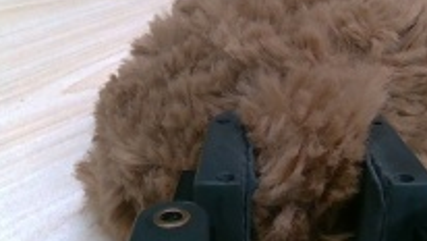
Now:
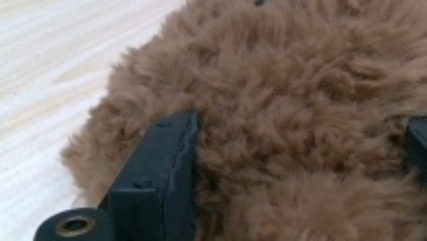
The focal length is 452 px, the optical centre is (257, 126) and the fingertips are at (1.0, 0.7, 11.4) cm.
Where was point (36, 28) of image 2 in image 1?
[46, 32]
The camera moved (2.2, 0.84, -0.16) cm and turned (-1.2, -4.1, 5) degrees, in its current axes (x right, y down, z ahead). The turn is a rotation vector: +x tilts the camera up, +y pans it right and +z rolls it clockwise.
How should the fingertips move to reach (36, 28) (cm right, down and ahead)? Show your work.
Same point in image 1: (46, 32)
Lens distortion: small
Corrected for the turn = (46, 32) rotated by (1.2, 4.1, -5) degrees = (76, 42)
Disparity in x = 76 − 36 = 40 px
Pixels from centre = 76 − 257 = -181 px
Depth = (focal length × move right − pixels from centre × move ahead) / disparity = (452 × 2.2 − (-181) × (-0.16)) / 40 = (994.4 − 28.96) / 40 = 965.44 / 40 = 24.1 cm
Right of the camera = (x − centre x) × depth / focal length = (36 − 257) × 24.1 / 452 = -11.8 cm
Down from the camera = (y − centre y) × depth / focal length = (28 − 126) × 24.1 / 452 = -5.2 cm
From the fingertips = (right, down, depth) − fingertips = (-11.8, -5.2, 24.1) − (1.0, 0.7, 11.4) = (-12.8, -5.9, 12.7) cm
Between the fingers? no
